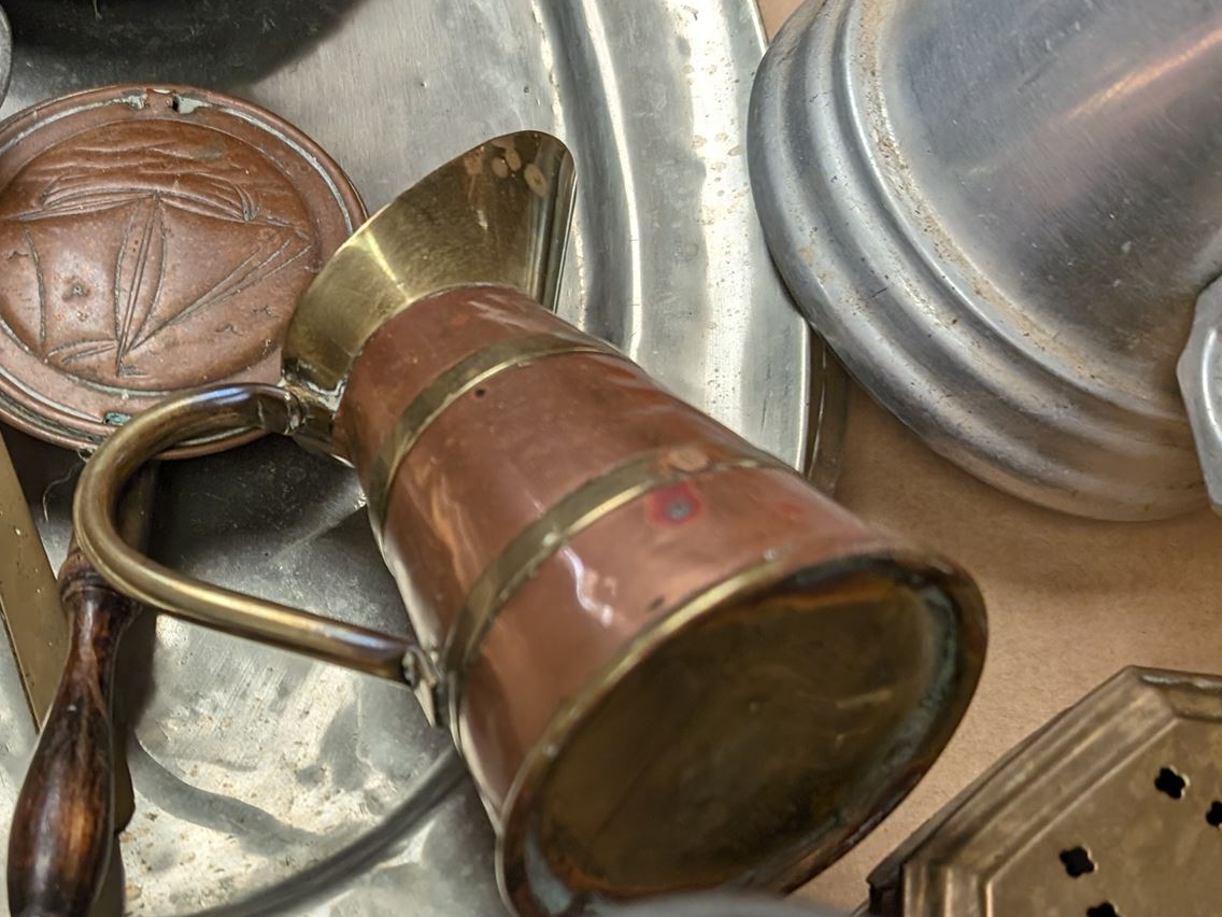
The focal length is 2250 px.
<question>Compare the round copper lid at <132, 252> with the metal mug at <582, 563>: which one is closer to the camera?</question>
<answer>the metal mug</answer>
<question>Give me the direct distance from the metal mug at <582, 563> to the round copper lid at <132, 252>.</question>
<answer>about 121 millimetres</answer>
